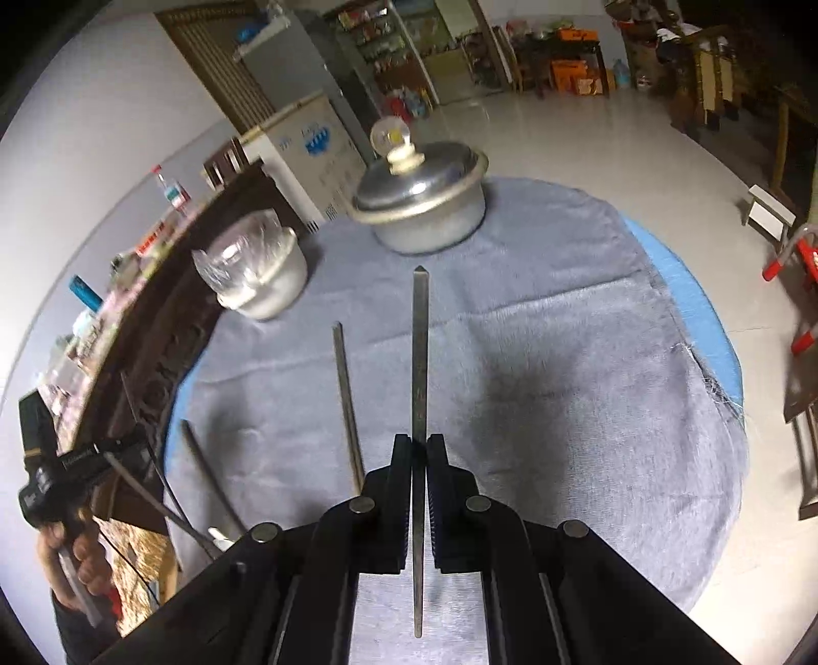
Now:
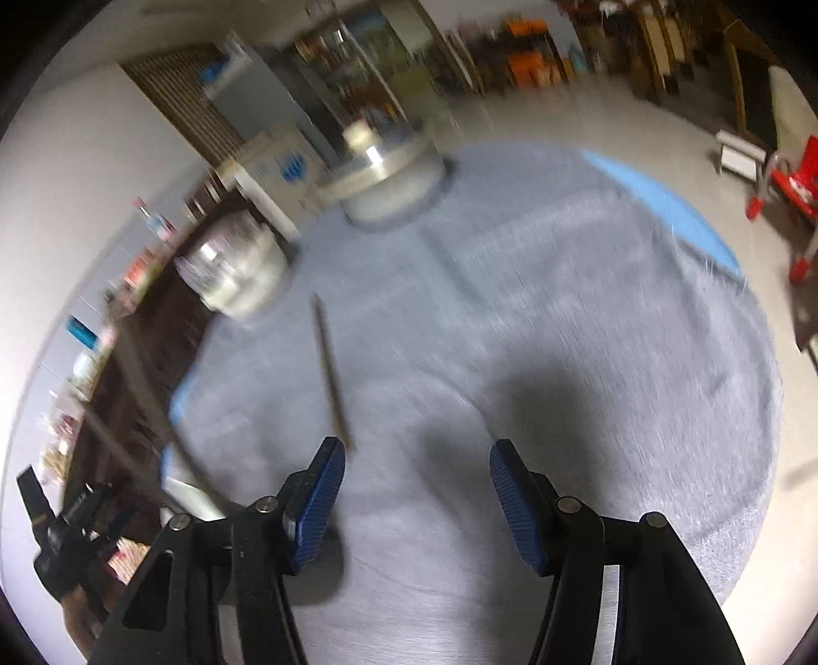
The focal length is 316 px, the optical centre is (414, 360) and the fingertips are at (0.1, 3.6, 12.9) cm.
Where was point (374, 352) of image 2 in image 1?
[392, 405]
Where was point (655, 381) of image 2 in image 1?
[634, 495]
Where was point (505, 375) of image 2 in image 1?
[510, 462]
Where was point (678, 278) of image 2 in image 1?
[683, 398]
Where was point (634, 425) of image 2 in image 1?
[606, 527]
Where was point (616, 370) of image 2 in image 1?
[606, 477]
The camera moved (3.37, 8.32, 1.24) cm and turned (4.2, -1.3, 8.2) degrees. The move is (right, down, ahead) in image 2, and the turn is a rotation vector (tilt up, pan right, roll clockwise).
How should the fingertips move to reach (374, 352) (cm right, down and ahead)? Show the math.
In image 1: (392, 405)
Lens distortion: small
With the camera's turn undone = (392, 405) rotated by (-4.2, 1.3, -8.2) degrees = (407, 431)
Parallax in y = 431 - 352 = 79 px
Pixels from centre = 431 - 360 = 71 px
Depth = (focal length · move down - pixels from centre · move ahead) / parallax = (316 · 8.32 - 71 · 1.24) / 79 = (2629.12 - 88.04) / 79 = 2541.08 / 79 = 32.2 cm
Right of the camera = (x - centre x) · depth / focal length = (374 - 414) · 32.2 / 316 = -4.1 cm
Down from the camera = (y - centre y) · depth / focal length = (352 - 360) · 32.2 / 316 = -0.8 cm
From the fingertips = (right, down, depth) - fingertips = (-4.1, -0.8, 32.2) - (0.1, 3.6, 12.9) = (-4.2, -4.4, 19.3) cm
Would closing now pinch that exact spot? no
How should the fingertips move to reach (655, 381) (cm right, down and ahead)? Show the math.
In image 1: (634, 495)
Lens distortion: too large to triangulate
Estimated depth ≈ 17.6 cm
Right of the camera ≈ 17.2 cm
Down from the camera ≈ 1.5 cm
From the fingertips = (right, down, depth) - fingertips = (17.2, 1.5, 17.6) - (0.1, 3.6, 12.9) = (17.1, -2.1, 4.7) cm
Would closing now pinch that exact spot? no
